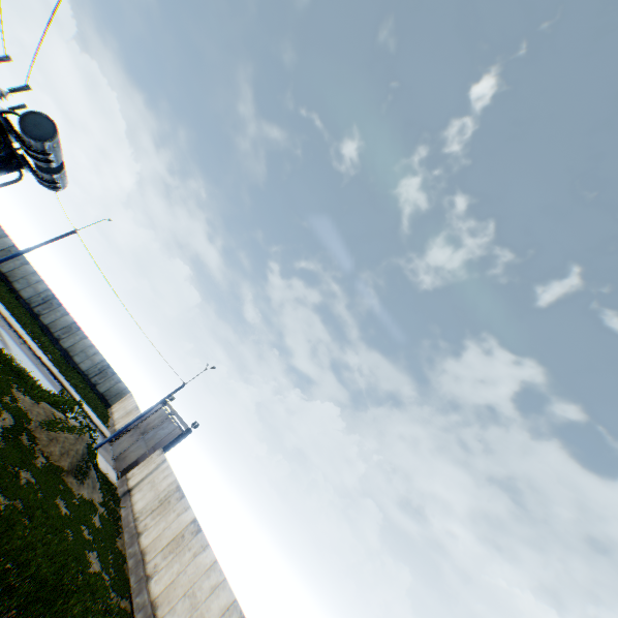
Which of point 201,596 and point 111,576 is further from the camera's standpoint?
point 111,576

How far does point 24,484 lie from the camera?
1326cm

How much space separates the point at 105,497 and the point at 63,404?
6298 mm

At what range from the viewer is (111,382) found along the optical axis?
1776 inches

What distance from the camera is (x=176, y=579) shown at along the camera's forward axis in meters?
14.9

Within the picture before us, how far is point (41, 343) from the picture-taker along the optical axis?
35.7 meters

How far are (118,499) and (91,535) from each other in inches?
323

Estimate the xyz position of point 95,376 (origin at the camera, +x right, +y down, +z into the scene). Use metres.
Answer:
(-28.33, 9.02, 44.20)

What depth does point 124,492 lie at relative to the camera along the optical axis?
2357cm

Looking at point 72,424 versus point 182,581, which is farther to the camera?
point 72,424

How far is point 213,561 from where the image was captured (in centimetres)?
1483

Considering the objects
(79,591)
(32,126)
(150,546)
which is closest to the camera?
(32,126)

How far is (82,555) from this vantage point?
540 inches

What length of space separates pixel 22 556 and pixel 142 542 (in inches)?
369

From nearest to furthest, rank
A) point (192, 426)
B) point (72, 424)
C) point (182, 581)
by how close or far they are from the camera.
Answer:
point (182, 581), point (72, 424), point (192, 426)

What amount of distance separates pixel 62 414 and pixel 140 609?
11978 mm

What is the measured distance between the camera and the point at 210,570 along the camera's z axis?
47.5ft

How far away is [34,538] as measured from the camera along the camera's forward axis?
11.4 meters

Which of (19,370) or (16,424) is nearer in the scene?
(16,424)

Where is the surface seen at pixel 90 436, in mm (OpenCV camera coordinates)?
(-14453, 8455, 22031)

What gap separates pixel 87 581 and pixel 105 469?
552 inches

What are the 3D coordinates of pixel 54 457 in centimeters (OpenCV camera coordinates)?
(-1345, 784, 1761)

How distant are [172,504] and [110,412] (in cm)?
2836
